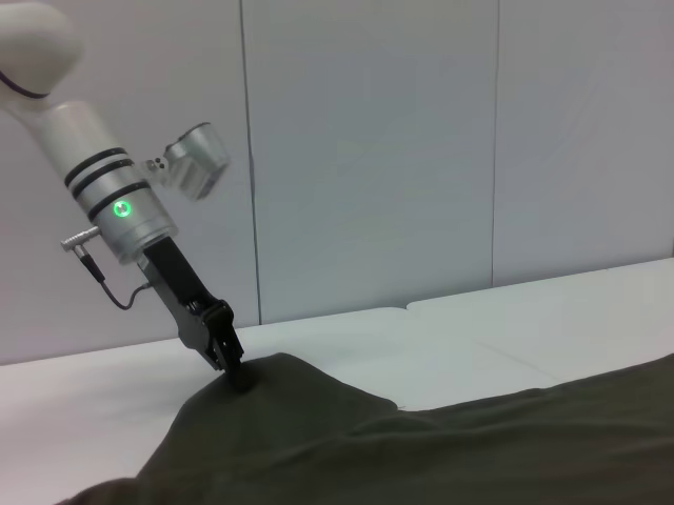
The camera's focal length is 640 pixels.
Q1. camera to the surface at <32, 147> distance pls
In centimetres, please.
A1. About 72.3 cm

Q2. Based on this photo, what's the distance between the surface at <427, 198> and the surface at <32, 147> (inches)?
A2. About 20.9 in

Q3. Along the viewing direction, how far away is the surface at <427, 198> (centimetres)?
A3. About 95.7 cm

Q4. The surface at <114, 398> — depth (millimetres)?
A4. About 647 mm

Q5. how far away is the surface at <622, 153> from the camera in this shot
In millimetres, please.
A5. About 1094 mm

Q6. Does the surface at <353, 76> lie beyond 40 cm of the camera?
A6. Yes

